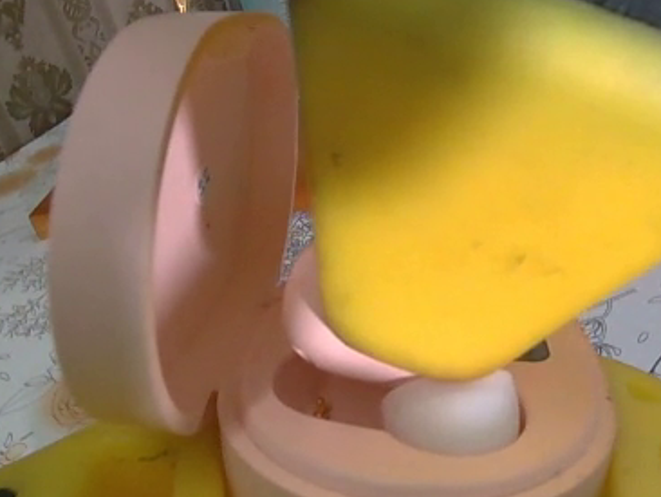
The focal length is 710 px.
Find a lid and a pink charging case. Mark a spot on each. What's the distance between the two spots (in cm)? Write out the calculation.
Lid: pixel (188, 300), depth ≈ 6.8 cm
Pink charging case: pixel (183, 174), depth ≈ 6.8 cm
Difference across the image ≈ 1.2 cm
Depth difference = 6.8 - 6.8 = 0.0 cm
Straight-line distance = √(difference across the image² + depth difference²) = √(1.2² + 0.0²) = 1.2 cm
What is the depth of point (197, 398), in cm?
6.3
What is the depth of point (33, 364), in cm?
33.9
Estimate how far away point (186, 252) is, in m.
0.069
